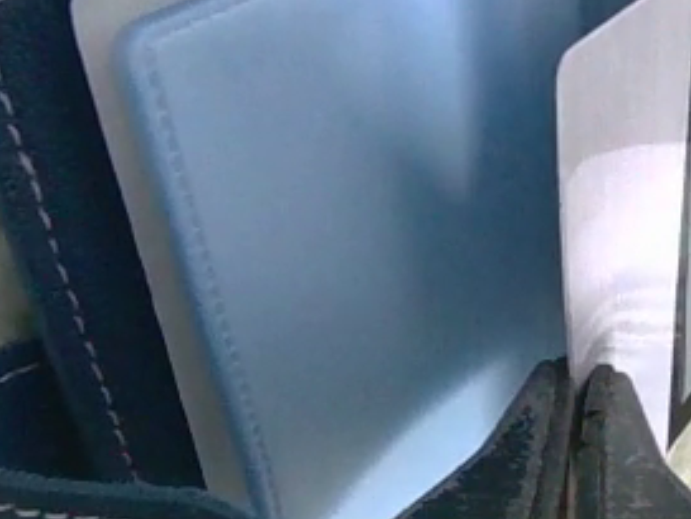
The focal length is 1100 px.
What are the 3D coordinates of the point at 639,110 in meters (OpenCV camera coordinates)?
(0.037, -0.019, 0.136)

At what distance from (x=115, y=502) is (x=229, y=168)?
0.032m

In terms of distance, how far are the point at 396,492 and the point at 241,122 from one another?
0.057 m

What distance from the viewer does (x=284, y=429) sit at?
127mm

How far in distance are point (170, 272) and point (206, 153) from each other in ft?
0.041

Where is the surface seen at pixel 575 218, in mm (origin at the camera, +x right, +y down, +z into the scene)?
(28, -5, 134)

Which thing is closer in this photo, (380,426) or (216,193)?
(216,193)

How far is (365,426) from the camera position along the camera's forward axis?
0.135 m

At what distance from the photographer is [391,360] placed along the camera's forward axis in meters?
0.134

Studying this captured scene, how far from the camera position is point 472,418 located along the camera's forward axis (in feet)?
0.488

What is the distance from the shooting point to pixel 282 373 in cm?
12.4

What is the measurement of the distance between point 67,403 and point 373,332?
0.033 m

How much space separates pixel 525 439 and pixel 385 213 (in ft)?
0.103

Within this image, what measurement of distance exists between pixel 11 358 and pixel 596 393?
2.41 inches

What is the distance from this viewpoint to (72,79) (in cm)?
10.6

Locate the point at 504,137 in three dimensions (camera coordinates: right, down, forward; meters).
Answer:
(0.020, -0.015, 0.136)

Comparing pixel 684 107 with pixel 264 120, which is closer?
pixel 264 120

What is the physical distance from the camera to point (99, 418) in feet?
0.389

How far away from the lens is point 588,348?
0.142 m

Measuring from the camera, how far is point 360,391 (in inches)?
5.24
